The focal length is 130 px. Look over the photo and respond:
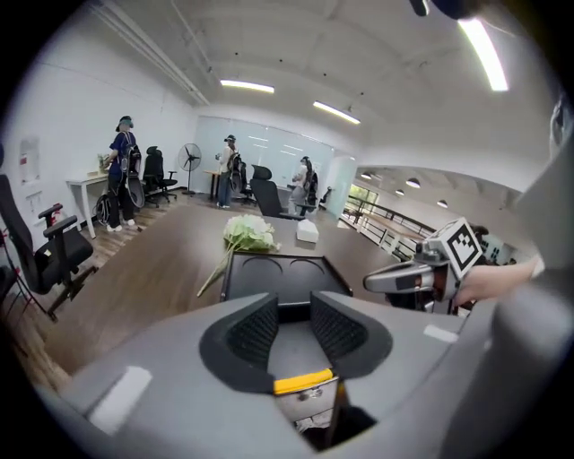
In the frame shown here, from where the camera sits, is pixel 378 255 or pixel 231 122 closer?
pixel 378 255

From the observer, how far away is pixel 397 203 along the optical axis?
3.875 metres

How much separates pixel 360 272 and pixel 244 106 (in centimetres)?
469.9

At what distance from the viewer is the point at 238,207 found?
3.069m

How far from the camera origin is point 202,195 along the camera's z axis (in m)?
3.264

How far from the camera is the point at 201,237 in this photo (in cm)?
42.5

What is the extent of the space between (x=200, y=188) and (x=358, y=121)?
4.612 metres

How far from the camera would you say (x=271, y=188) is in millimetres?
1614

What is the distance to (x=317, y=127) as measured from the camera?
11.417ft

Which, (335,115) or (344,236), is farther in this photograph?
(335,115)

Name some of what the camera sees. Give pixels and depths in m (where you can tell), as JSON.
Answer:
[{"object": "yellow strip", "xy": [303, 383]}, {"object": "container", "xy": [278, 268], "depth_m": 0.283}]

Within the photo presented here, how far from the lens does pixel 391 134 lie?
110.92 inches

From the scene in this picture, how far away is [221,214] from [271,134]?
3.797 meters

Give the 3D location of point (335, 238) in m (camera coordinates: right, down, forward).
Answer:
(0.260, 0.058, 0.736)

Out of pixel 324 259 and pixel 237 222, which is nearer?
pixel 324 259

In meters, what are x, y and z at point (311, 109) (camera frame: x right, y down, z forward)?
(0.650, -3.536, 3.218)

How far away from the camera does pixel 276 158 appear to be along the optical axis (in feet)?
11.919

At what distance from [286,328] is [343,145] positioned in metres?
4.930
